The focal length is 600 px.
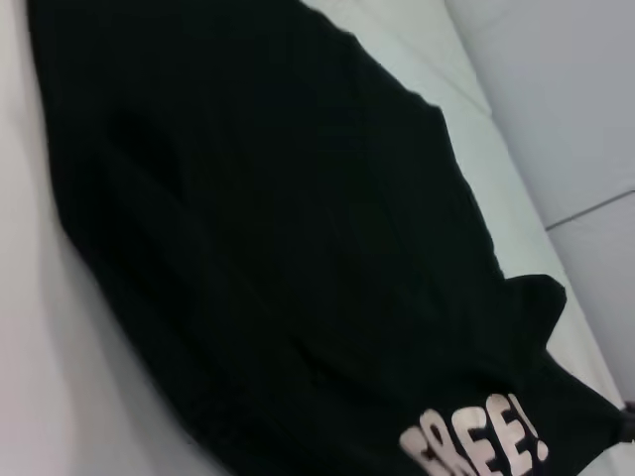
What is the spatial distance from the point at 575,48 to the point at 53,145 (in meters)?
0.925

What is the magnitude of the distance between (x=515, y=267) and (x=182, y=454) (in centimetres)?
56.0

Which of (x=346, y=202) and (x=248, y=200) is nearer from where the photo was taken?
(x=248, y=200)

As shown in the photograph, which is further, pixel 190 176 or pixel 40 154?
pixel 190 176

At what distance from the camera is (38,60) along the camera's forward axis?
252mm

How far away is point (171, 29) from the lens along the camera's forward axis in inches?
13.15

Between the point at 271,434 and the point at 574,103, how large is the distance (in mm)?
873

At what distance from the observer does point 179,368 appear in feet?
0.773

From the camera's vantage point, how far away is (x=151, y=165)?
276 millimetres

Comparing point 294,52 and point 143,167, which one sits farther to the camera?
point 294,52

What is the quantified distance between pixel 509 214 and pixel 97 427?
2.270 feet

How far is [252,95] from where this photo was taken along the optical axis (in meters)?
0.374

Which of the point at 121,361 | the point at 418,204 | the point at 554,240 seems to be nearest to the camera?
the point at 121,361

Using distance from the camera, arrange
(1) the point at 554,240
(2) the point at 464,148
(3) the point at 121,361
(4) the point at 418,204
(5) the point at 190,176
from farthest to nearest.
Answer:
(1) the point at 554,240
(2) the point at 464,148
(4) the point at 418,204
(5) the point at 190,176
(3) the point at 121,361

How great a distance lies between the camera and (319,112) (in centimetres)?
44.0

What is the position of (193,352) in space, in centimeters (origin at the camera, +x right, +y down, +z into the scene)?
(-4.7, 4.5, 24.5)

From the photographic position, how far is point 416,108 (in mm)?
616

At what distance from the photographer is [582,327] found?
0.862 m

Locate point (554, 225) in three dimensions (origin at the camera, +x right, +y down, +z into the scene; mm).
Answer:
(383, -24, 960)

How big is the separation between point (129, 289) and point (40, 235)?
1.47 inches

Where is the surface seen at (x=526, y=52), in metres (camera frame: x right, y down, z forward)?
(0.354, -0.311, 1.003)

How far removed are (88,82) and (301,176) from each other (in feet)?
0.476

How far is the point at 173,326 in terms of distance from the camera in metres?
0.245
